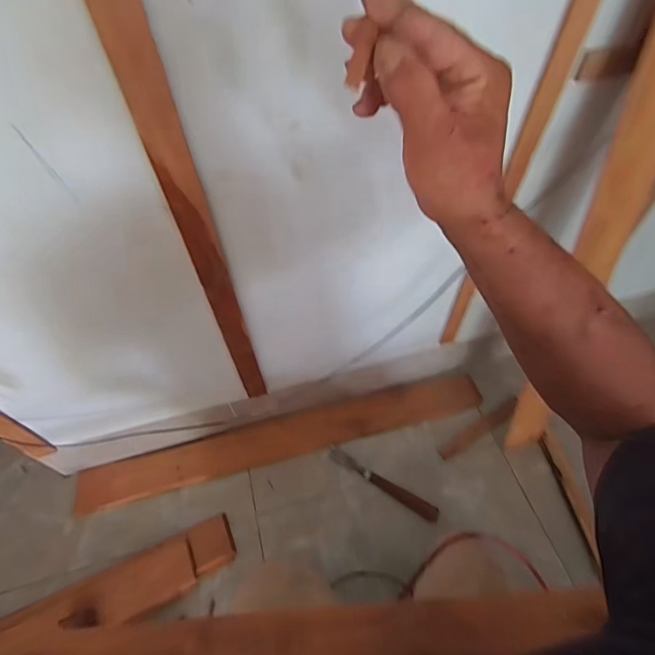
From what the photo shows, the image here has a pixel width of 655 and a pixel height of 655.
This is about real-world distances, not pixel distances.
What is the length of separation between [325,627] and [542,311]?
548mm

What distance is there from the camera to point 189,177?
0.499 m

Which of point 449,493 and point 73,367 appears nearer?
point 73,367

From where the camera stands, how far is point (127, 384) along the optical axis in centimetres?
79.0

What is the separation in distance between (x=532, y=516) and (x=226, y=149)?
95.8cm

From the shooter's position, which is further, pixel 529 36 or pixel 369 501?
pixel 369 501

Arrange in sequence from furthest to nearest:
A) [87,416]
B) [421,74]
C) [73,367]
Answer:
[87,416]
[73,367]
[421,74]

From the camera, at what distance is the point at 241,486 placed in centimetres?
97.0

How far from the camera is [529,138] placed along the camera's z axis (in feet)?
1.925

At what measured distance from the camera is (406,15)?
9.53 inches

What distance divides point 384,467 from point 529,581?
0.357m

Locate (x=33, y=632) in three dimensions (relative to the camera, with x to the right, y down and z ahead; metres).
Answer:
(-0.501, 0.519, 0.716)

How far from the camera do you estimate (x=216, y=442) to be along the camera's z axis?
103.3 cm

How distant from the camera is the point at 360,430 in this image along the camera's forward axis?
40.12 inches

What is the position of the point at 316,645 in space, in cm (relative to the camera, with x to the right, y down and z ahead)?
(-1.5, 44.0, 58.2)

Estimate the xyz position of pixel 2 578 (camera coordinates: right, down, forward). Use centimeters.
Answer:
(-68.1, 52.5, 87.9)

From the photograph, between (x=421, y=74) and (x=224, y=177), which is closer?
(x=421, y=74)

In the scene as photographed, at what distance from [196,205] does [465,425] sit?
2.688 feet

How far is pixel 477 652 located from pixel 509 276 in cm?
53.7

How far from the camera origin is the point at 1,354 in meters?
0.661

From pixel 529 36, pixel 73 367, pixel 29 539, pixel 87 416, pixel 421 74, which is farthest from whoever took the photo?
pixel 29 539

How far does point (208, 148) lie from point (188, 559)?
2.627 ft

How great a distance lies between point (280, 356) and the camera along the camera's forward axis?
2.922 feet
